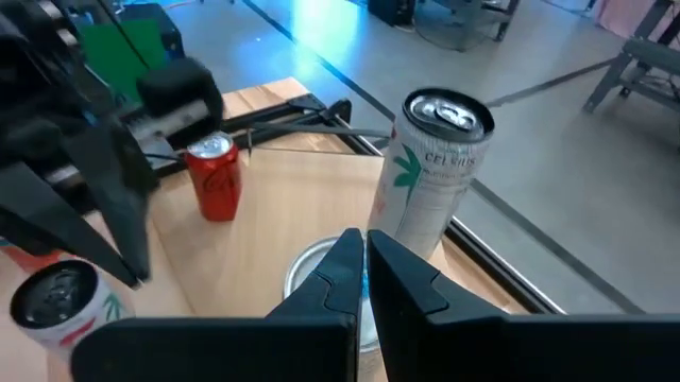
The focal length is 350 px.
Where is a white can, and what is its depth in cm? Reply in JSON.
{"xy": [438, 171], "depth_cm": 19.1}
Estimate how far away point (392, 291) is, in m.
0.07
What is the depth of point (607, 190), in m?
1.90
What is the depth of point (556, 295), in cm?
141.4
